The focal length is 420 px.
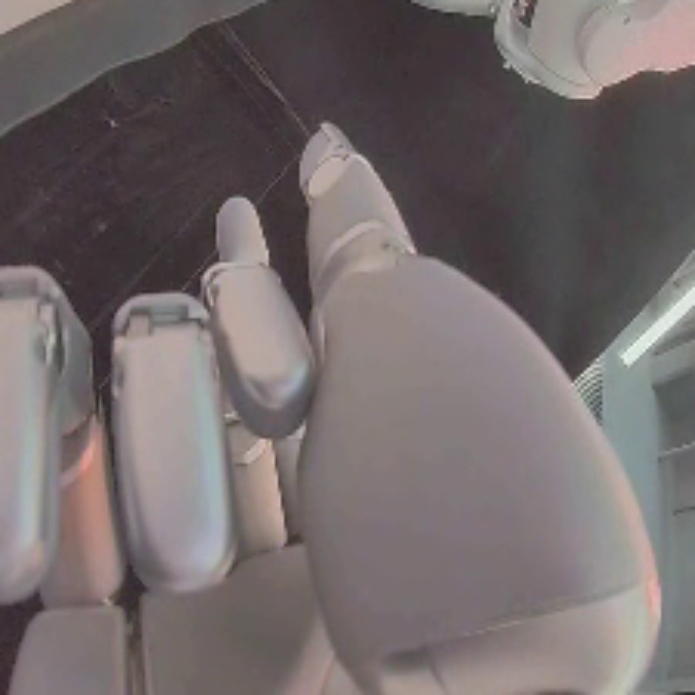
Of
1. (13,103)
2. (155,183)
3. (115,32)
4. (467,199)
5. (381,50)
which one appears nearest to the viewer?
(13,103)

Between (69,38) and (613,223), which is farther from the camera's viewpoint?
(613,223)

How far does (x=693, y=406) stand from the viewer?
2300 millimetres

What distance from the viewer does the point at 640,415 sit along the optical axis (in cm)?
228.6

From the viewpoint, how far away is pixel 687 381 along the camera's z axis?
2.360m

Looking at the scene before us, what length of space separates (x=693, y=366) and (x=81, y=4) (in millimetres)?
3239

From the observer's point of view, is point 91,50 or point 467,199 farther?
point 467,199

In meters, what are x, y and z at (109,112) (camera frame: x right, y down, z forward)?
(-0.449, -0.341, 0.651)

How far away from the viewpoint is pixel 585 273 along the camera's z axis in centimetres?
110.7

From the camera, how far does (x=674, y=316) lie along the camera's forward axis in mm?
1966

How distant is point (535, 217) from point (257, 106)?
0.760m

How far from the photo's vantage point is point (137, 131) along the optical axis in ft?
2.270

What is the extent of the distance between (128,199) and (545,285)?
109.5cm

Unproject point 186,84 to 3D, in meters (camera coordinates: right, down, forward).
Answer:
(-0.338, -0.430, 0.755)

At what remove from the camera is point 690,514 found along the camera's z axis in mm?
2193

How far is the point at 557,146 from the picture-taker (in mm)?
931

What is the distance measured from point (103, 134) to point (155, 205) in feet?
0.490

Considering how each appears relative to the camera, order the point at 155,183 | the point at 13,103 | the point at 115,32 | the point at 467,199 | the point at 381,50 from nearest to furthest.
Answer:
1. the point at 13,103
2. the point at 115,32
3. the point at 155,183
4. the point at 381,50
5. the point at 467,199

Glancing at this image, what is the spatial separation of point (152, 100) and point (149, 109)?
1.7cm

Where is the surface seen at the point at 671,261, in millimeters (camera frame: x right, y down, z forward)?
(1009, -191, 1045)

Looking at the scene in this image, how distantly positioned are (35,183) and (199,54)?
408 mm

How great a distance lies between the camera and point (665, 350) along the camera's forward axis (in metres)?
2.435

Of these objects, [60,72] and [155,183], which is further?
[155,183]
